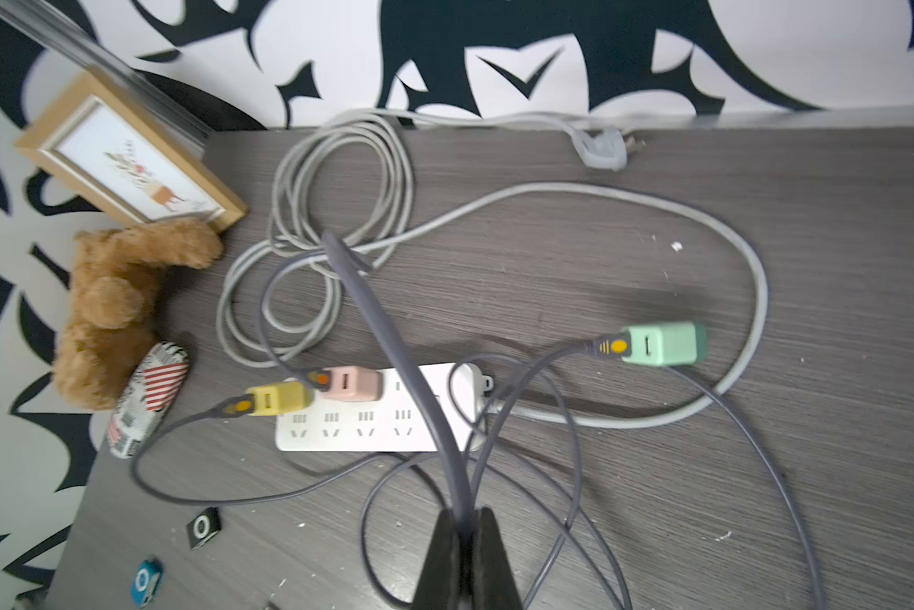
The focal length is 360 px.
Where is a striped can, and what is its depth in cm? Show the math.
Location: (148, 398)
Edges: (113, 455), (178, 345)
Size in pixels = sqrt((178 - 113)^2 + (455 - 345)^2) = 128 px
Physical size: about 16.2 cm
Distance = focal length * physical size / size in pixels = 360 * 16.2 / 128 = 45.6 cm
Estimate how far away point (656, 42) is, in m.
0.29
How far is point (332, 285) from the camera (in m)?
0.41
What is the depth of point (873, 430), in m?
0.24
